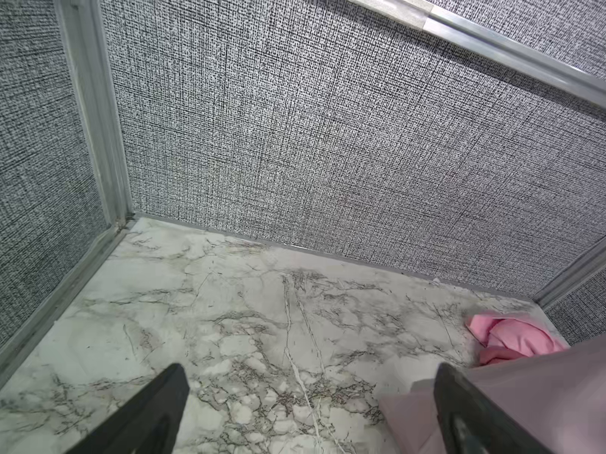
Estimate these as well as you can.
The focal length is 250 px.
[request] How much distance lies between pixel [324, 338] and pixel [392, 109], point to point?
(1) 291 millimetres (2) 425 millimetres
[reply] 2
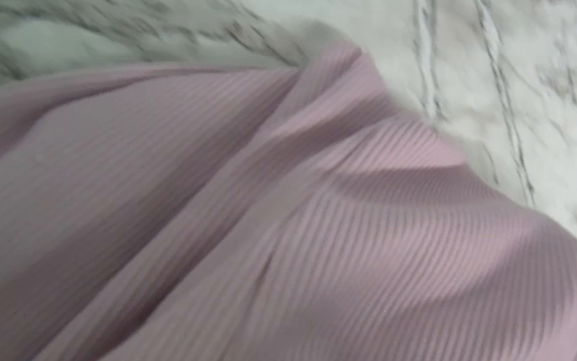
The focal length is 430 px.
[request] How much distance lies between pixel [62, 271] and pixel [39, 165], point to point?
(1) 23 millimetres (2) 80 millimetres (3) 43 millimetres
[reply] 1
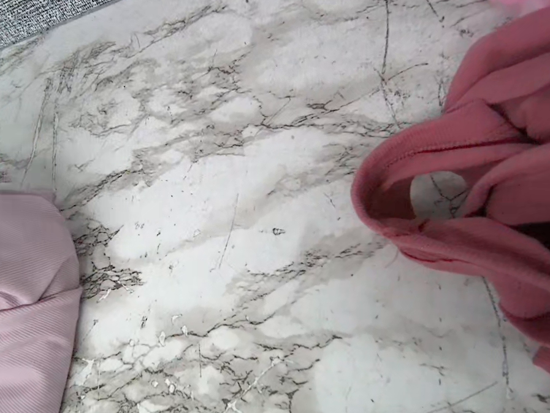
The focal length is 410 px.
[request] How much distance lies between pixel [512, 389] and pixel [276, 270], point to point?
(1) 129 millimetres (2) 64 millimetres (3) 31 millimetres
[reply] 1
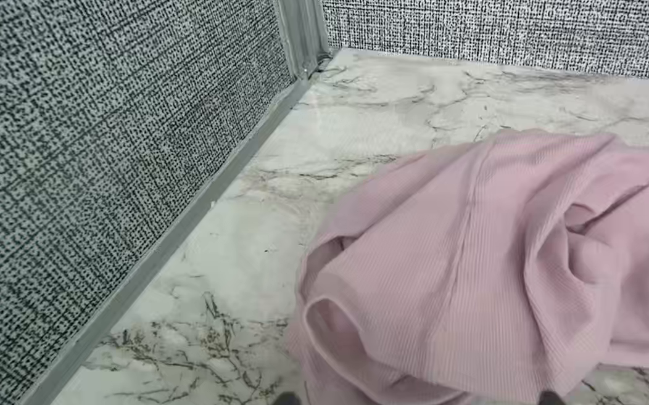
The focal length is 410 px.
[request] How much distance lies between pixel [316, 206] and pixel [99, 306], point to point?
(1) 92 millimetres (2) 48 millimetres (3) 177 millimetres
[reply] 3
